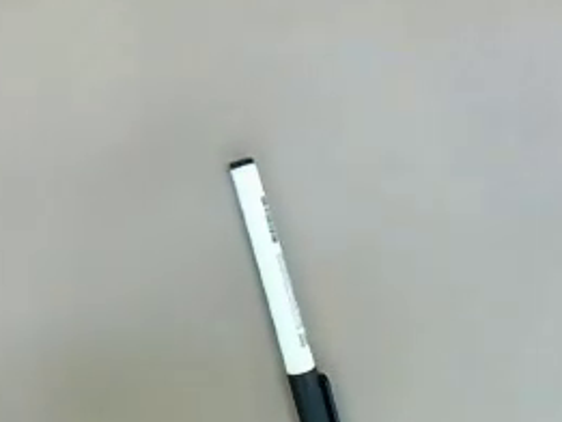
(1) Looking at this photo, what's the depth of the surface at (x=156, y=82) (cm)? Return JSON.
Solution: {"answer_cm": 30.2}
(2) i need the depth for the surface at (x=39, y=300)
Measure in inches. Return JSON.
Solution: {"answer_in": 12.0}
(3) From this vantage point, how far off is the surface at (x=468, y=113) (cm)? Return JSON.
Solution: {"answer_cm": 31.6}
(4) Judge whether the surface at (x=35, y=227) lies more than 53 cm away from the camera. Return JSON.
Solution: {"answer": false}
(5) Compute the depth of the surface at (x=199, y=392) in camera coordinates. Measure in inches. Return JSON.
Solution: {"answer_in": 12.3}
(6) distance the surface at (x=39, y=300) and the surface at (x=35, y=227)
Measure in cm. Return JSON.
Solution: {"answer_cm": 3.0}
